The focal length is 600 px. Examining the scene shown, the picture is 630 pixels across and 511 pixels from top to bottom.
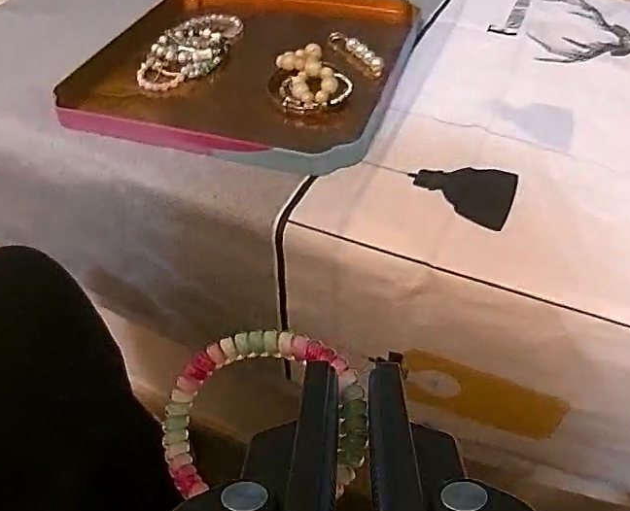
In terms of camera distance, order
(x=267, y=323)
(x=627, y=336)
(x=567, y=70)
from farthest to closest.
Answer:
(x=567, y=70)
(x=267, y=323)
(x=627, y=336)

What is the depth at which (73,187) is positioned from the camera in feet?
1.369

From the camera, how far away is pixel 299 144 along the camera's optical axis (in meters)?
0.401

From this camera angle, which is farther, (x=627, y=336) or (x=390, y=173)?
(x=390, y=173)

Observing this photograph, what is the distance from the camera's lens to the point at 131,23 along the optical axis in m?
0.509

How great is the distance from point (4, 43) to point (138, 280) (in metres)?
0.314

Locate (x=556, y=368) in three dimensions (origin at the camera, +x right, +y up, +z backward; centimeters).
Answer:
(13.8, -6.7, -32.2)

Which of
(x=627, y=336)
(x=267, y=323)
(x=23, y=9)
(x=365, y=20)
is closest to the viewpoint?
(x=627, y=336)

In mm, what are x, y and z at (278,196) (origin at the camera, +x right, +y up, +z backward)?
(-22, 36, -366)

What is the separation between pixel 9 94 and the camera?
0.467m

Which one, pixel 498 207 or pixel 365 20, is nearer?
pixel 498 207

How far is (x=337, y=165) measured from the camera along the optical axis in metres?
0.379

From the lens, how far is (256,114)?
427mm

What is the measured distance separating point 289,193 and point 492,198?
12.6 cm

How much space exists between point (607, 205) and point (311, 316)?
206 mm

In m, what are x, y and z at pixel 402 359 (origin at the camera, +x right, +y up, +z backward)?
(0.056, -0.068, -0.380)

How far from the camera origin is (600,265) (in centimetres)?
32.0

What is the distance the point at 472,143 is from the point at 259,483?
354 millimetres

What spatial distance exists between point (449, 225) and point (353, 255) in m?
0.060

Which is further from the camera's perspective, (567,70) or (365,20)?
(365,20)

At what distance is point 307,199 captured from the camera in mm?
363

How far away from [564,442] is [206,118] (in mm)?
340

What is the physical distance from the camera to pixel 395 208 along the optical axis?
14.05 inches
